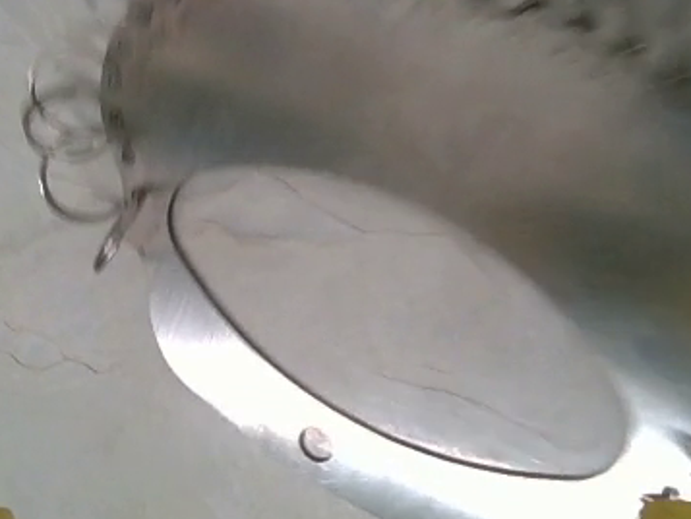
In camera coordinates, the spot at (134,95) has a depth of 0.185m.
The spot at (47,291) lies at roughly 0.207m from the camera.
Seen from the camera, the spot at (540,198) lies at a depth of 0.151m.
